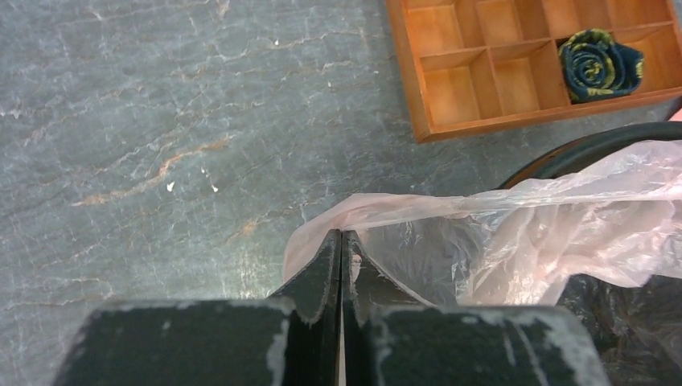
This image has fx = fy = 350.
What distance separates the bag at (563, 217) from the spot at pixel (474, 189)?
26.6 cm
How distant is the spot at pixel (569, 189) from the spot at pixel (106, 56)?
45.9 cm
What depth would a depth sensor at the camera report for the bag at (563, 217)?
16.0 cm
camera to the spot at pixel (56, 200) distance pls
36.2 cm
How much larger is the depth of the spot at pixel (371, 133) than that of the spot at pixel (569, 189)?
27.0 cm
